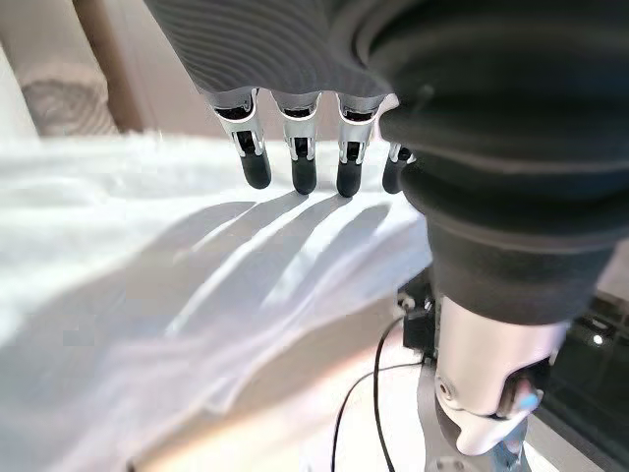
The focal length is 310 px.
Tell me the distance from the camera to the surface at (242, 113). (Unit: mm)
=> roughly 122 millimeters
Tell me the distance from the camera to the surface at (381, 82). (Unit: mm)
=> roughly 65 millimeters
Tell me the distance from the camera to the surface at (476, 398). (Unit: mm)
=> roughly 164 millimeters
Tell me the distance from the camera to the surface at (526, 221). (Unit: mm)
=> roughly 65 millimeters
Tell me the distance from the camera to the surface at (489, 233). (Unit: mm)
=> roughly 69 millimeters
